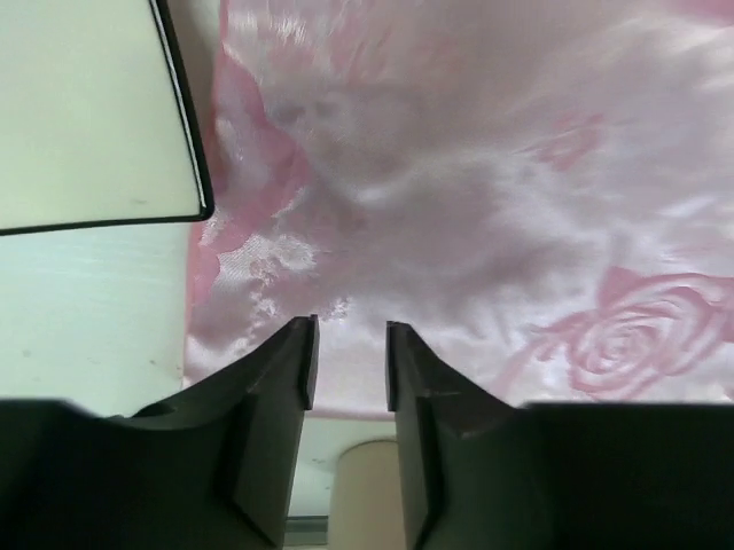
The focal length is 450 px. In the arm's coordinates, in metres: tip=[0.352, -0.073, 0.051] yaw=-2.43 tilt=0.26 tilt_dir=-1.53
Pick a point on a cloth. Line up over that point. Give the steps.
Cloth: at (482, 172)
Where the gripper would land: (336, 258)
Error right in the image ≈ 0.053 m
Error up in the image ≈ 0.034 m
Image right, in the arm's axes = (cos(yaw), sin(yaw)) = (cos(-2.43), sin(-2.43)) = (-0.757, -0.653)
Image up, in the arm's axes = (-sin(yaw), cos(yaw)) = (0.653, -0.757)
Move = error right * image right + error up * image up = 0.053 * (-0.757, -0.653) + 0.034 * (0.653, -0.757) = (-0.018, -0.060) m
New position = tip + move = (0.352, -0.073) + (-0.018, -0.060) = (0.334, -0.133) m
Distance to move = sqrt((-0.018)^2 + (-0.060)^2) = 0.063 m
Lined up before moving (within 0.02 m)? 0.063 >= 0.02, so no
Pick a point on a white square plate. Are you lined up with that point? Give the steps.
White square plate: at (92, 115)
Where the gripper would land: (336, 258)
Error right in the image ≈ -0.072 m
Error up in the image ≈ 0.060 m
Image right, in the arm's axes = (cos(yaw), sin(yaw)) = (cos(-2.43), sin(-2.43)) = (-0.757, -0.653)
Image up, in the arm's axes = (-sin(yaw), cos(yaw)) = (0.653, -0.757)
Move = error right * image right + error up * image up = -0.072 * (-0.757, -0.653) + 0.060 * (0.653, -0.757) = (0.094, 0.002) m
New position = tip + move = (0.352, -0.073) + (0.094, 0.002) = (0.446, -0.071) m
Distance to move = sqrt(0.094^2 + 0.002^2) = 0.094 m
Lined up (within 0.02 m)? 0.094 >= 0.02, so no
